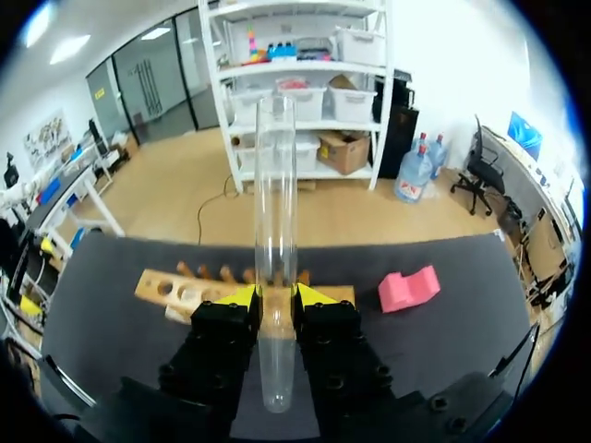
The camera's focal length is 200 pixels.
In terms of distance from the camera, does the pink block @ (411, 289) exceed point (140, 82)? No.
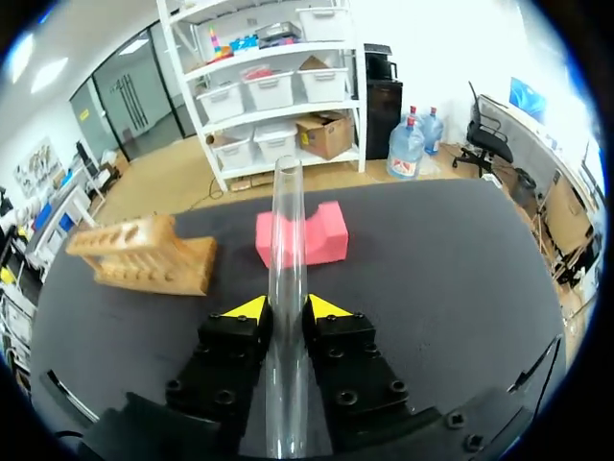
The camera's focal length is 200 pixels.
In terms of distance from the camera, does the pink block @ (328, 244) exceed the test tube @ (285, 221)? Yes.
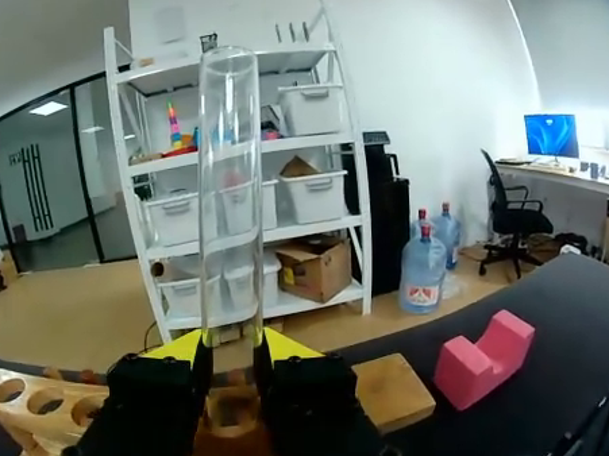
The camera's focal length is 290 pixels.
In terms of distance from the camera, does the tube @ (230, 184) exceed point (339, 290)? No.
